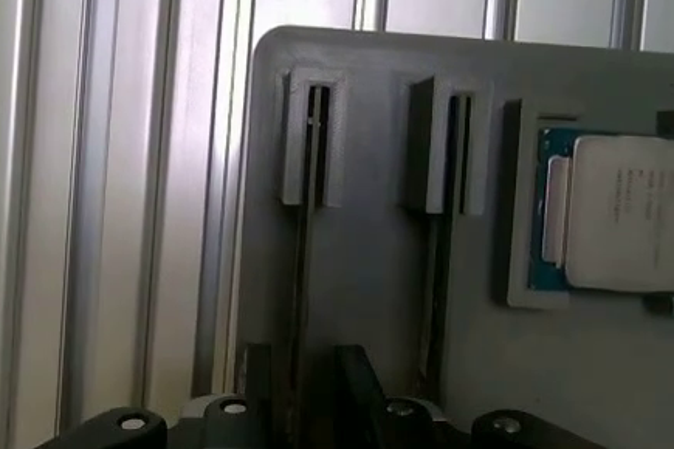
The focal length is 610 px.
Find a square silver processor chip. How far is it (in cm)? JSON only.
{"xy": [636, 186], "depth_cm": 16.4}
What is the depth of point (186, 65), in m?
0.181
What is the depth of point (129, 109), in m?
0.181
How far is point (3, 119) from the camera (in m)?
0.179
